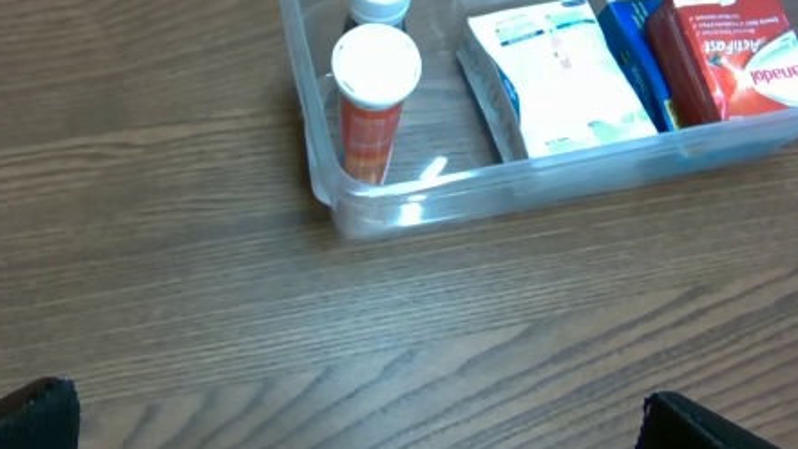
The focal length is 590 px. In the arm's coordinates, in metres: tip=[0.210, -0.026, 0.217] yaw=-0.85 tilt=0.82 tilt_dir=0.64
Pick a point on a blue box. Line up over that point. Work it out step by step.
Blue box: at (627, 13)
Spot straight below the gripper: (318, 420)
Offset right in the picture ≈ 0.187 m
Offset up in the picture ≈ 0.243 m
Picture right, in the arm's axes = (cos(yaw), sin(yaw)) = (cos(-0.85), sin(-0.85)) = (0.660, -0.751)
Picture up, in the arm's axes = (-sin(yaw), cos(yaw)) = (0.751, 0.660)
Move = offset right × picture right + offset up × picture up = 0.187 × (0.660, -0.751) + 0.243 × (0.751, 0.660) = (0.306, 0.020) m
Target = tip + move = (0.210, -0.026) + (0.306, 0.020) = (0.516, -0.006) m
Length of the move = √(0.306² + 0.020²) = 0.307 m
Lined up before moving (within 0.02 m)? 0.307 ≥ 0.02, so no
